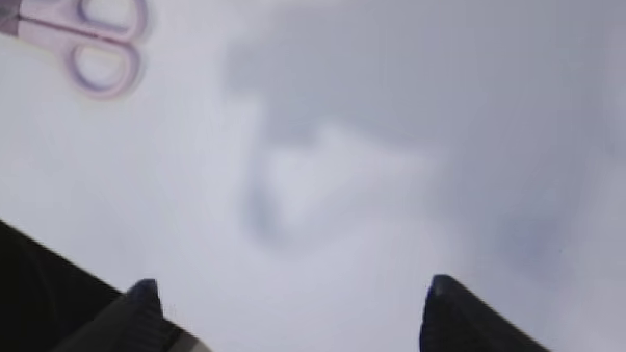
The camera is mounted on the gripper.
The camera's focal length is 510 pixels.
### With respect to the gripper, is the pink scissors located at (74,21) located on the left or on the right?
left

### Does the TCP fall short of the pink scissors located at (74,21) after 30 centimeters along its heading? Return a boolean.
false

